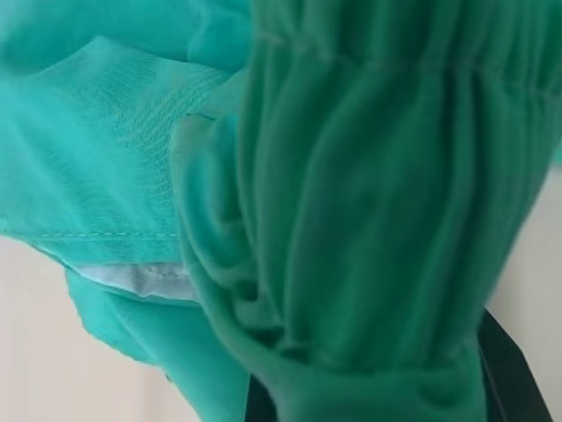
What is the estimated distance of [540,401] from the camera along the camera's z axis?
6.5cm

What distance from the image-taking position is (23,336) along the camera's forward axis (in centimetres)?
20.8

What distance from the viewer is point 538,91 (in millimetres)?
61

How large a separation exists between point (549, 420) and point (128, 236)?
82mm

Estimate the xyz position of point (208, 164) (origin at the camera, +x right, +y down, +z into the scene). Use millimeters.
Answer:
(-9, -6, 67)

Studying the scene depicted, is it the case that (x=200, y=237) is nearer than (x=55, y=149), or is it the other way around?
(x=200, y=237)

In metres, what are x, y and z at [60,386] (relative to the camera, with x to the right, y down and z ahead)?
(-0.078, 0.063, 0.197)

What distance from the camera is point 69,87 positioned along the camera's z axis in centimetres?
11.8

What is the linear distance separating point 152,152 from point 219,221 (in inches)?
1.73

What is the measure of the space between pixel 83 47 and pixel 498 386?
0.117m

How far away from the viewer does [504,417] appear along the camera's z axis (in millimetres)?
62

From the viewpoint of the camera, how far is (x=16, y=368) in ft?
0.680

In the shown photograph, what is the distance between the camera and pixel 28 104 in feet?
0.400

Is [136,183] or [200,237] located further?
[136,183]

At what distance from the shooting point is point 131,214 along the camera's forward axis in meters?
0.109

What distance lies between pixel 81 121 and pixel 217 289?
0.066 meters

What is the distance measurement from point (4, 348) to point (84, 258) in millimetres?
120

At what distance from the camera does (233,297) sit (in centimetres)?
6.5

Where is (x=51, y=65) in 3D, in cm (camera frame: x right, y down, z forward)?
(-5.4, -3.5, 12.9)
